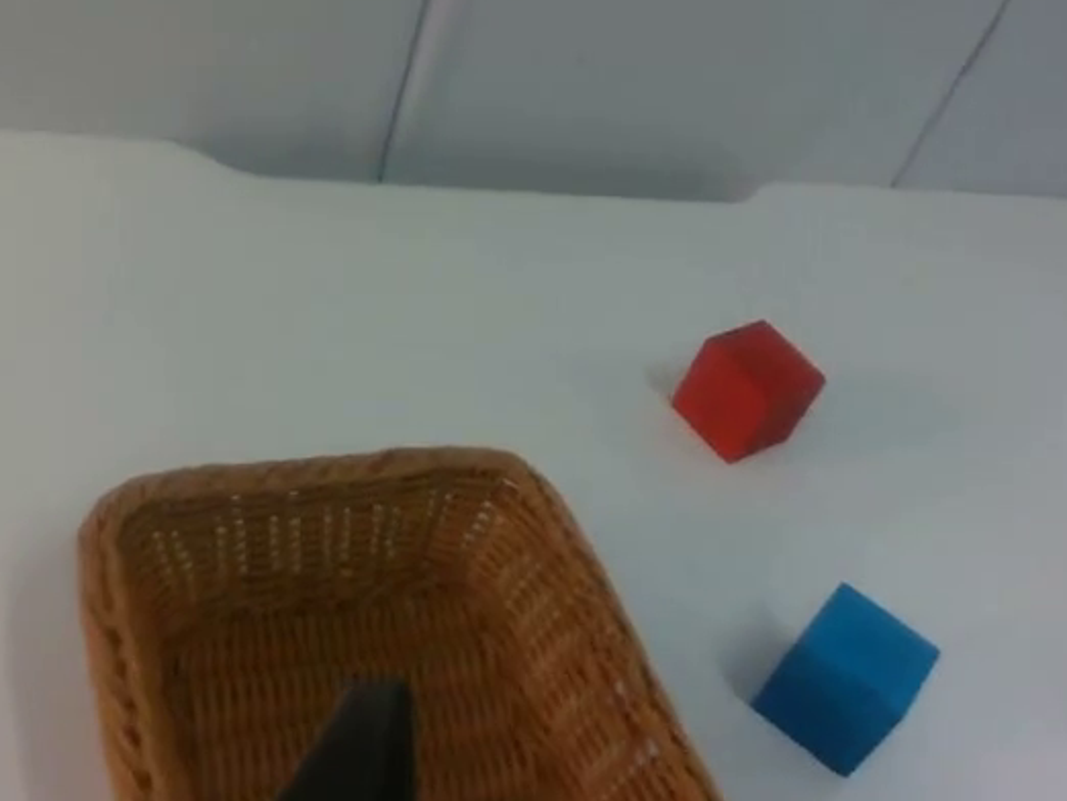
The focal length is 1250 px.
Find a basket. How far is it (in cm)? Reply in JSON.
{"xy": [123, 575], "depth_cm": 43.7}
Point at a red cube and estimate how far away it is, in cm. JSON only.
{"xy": [751, 389], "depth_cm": 64.1}
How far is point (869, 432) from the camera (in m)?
0.72
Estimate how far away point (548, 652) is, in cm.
50.0
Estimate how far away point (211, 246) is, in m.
0.67
